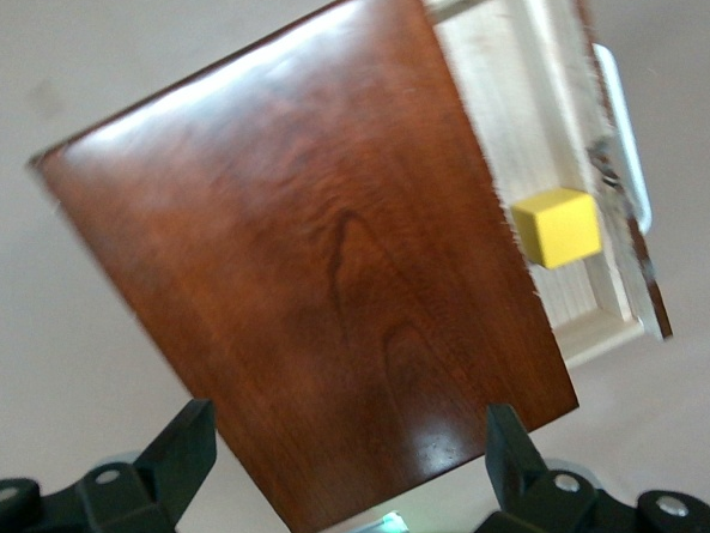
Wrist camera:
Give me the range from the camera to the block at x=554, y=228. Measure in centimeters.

40 cm

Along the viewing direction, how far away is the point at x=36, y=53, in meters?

0.45 m

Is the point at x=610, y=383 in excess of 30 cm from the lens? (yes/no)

Yes

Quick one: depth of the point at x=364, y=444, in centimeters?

36 cm

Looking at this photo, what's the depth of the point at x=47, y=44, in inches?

18 in

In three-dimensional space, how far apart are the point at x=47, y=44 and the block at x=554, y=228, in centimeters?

51 cm

